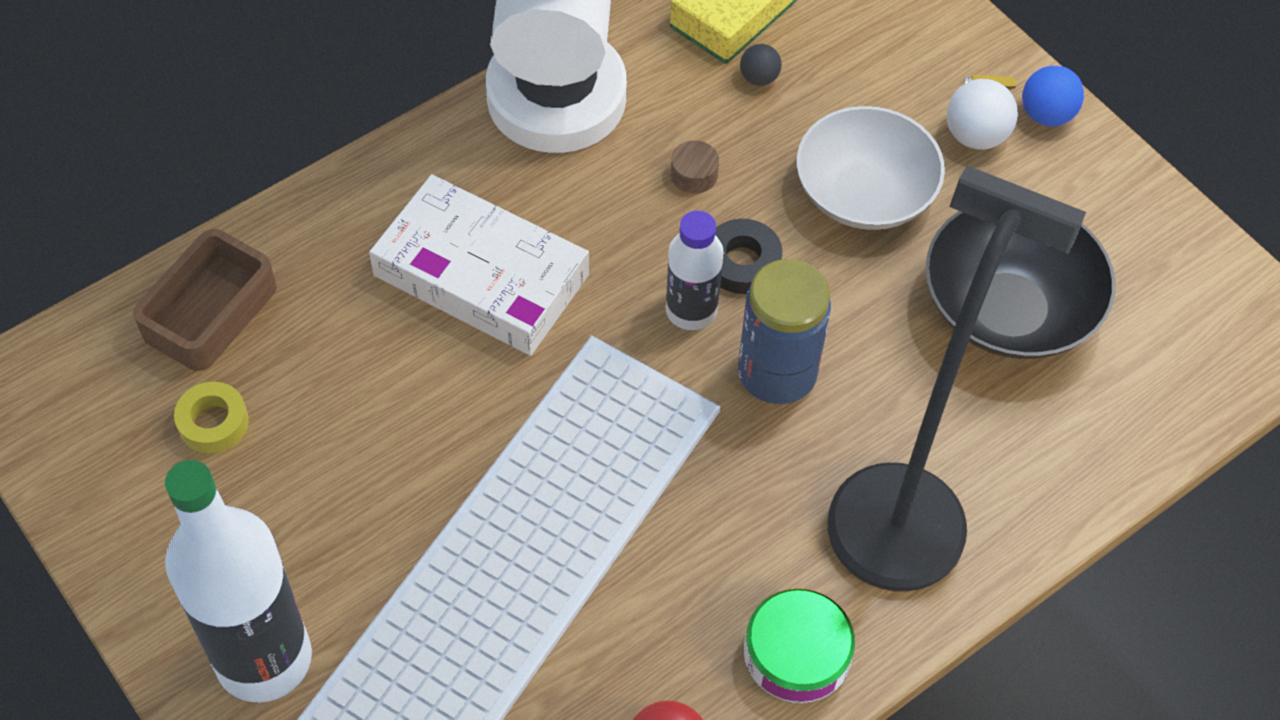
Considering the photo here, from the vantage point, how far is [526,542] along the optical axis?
1.47 meters

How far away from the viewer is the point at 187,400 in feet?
5.00

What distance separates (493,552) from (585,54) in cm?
44.4

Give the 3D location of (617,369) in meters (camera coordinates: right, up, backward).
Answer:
(-0.019, -0.008, -1.550)

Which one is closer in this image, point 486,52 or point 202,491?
point 202,491

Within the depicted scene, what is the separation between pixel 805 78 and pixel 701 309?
0.31 m

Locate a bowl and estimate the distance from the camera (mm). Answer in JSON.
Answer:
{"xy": [870, 167], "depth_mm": 1683}

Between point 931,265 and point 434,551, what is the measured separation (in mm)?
496

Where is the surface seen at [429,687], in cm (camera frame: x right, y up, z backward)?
(-16.2, -25.3, -139.9)

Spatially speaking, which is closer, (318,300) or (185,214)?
(318,300)

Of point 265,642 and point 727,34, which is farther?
point 727,34

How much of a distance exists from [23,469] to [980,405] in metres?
0.81

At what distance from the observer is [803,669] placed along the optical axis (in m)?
1.39

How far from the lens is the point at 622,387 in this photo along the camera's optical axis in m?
1.54

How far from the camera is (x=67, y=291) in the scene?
8.000 ft

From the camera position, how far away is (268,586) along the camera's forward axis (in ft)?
4.17

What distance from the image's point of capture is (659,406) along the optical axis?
1532 millimetres

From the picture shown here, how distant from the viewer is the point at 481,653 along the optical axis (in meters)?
1.42
